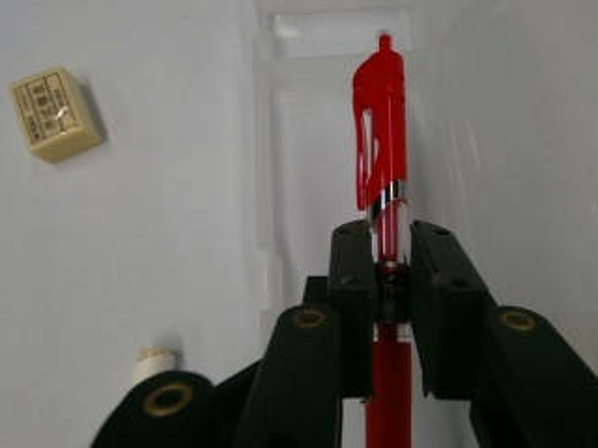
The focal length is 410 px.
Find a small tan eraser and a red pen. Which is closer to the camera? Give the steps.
Small tan eraser: at (53, 114), depth ≈ 15.8 cm
Red pen: at (378, 81), depth ≈ 9.7 cm
Depths: 9.7 < 15.8
Closer to the camera: red pen
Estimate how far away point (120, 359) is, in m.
0.146
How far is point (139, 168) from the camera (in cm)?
16.6
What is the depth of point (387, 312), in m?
0.089
